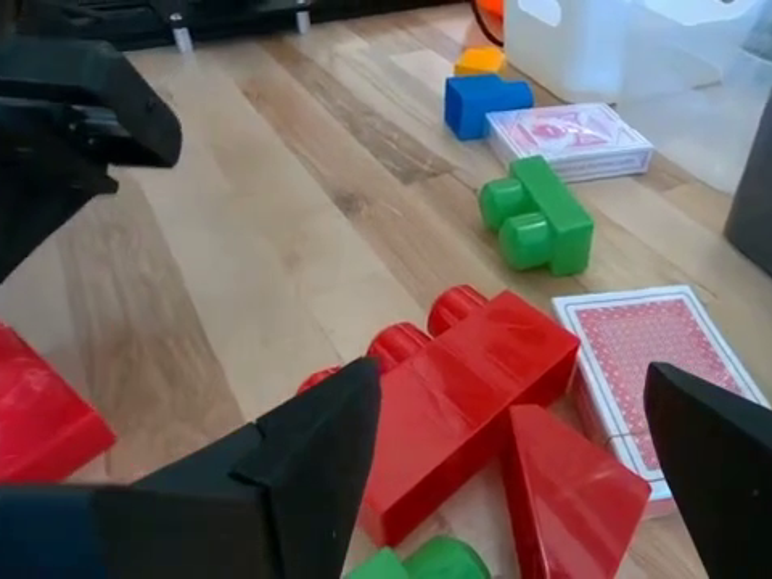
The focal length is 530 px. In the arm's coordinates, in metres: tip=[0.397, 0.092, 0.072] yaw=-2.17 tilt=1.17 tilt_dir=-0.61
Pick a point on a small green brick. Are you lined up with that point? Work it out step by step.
Small green brick: at (531, 209)
Where the gripper would land, going straight down: (491, 544)
Gap right in the image ≈ 0.025 m
Gap up in the image ≈ 0.154 m
Image right, in the arm's axes = (cos(yaw), sin(yaw)) = (cos(-2.17), sin(-2.17)) = (-0.564, -0.826)
Image up, in the arm's axes = (-sin(yaw), cos(yaw)) = (0.826, -0.564)
Move = gap right × image right + gap up × image up = 0.025 × (-0.564, -0.826) + 0.154 × (0.826, -0.564) = (0.113, -0.108) m
New position = tip + move = (0.397, 0.092) + (0.113, -0.108) = (0.510, -0.016) m
Distance to move = √(0.113² + (-0.108)²) = 0.156 m
Lined up (within 0.02 m)? 0.156 ≥ 0.02, so no
